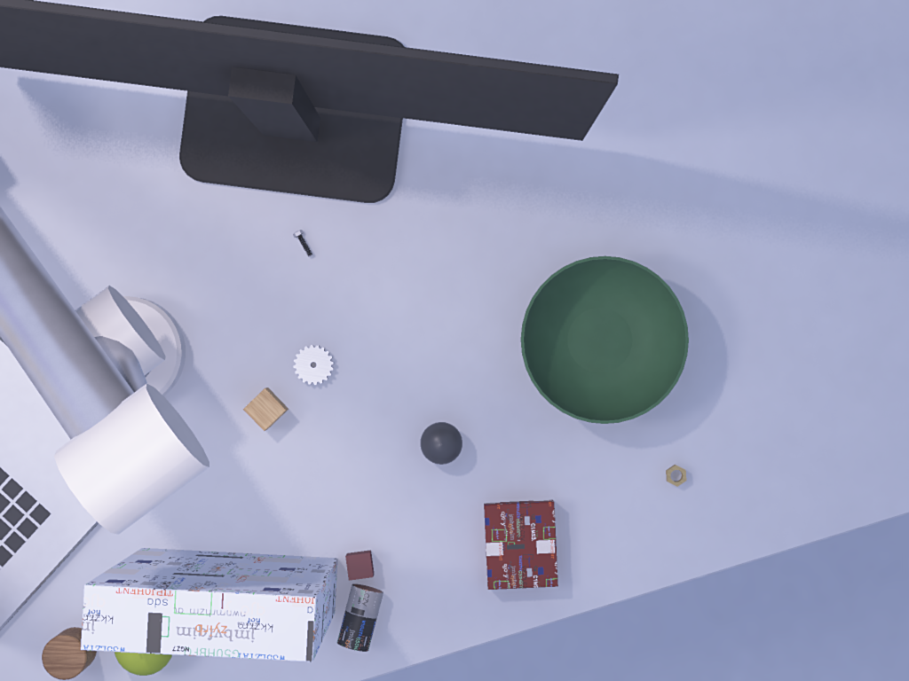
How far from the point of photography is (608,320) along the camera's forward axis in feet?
5.685

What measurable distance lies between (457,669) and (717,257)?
2.938 feet

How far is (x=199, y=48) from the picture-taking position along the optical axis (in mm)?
1388

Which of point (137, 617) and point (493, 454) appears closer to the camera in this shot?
point (137, 617)

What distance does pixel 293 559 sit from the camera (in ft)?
5.583

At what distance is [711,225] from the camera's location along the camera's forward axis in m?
1.737

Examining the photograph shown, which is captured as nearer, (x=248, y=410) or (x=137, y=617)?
(x=137, y=617)

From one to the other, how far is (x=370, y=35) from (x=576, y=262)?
1.031 feet

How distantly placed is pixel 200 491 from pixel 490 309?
348 millimetres

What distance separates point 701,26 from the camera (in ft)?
5.703

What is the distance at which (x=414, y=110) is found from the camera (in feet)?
5.237

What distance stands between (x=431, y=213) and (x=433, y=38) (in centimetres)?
17.8

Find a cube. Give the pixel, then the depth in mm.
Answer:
(265, 409), 1706 mm

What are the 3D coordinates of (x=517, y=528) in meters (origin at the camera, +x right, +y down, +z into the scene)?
(0.063, 0.188, 1.710)

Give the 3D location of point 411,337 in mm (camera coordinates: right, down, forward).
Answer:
(-44, -3, 1737)

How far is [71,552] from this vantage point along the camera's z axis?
1732 millimetres

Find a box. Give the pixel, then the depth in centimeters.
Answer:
[520, 544], 171.0 centimeters

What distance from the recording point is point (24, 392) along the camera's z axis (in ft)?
5.658
